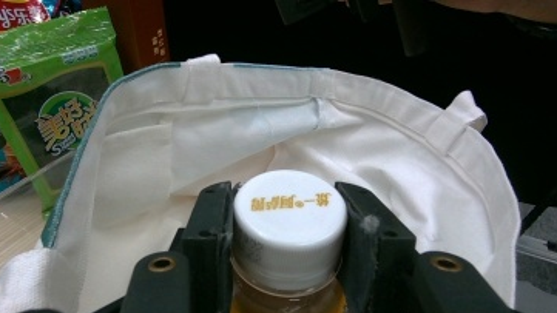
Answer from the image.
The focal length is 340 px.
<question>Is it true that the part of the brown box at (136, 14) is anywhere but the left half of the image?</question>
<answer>no</answer>
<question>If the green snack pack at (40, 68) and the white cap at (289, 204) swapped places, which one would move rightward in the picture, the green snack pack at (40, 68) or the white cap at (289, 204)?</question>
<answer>the green snack pack</answer>
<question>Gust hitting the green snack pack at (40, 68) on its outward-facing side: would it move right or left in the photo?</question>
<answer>right</answer>
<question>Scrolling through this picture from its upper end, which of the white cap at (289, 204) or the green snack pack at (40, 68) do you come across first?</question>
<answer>the green snack pack</answer>
